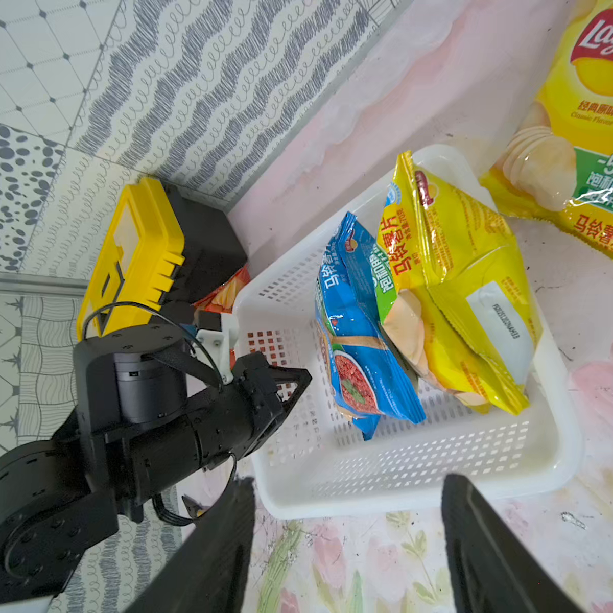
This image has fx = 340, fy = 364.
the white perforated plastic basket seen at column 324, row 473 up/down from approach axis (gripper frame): down by 284 mm
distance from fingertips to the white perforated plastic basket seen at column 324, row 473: 367 mm
